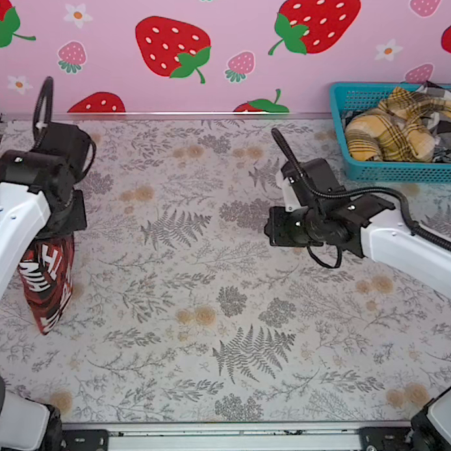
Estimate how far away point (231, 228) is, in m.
1.023
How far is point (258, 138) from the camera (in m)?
1.198
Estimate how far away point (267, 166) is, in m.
1.133
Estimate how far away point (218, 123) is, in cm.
122.6
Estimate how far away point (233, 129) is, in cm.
121.0
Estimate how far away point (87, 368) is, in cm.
84.5
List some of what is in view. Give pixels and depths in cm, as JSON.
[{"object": "yellow plaid shirt", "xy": [405, 128], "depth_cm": 107.6}, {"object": "teal plastic basket", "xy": [386, 128], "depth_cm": 106.1}]
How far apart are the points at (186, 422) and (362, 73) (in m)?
0.877
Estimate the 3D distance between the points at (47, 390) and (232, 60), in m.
0.801
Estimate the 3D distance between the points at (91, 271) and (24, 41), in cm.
54.8
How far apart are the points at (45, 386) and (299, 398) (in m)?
0.439
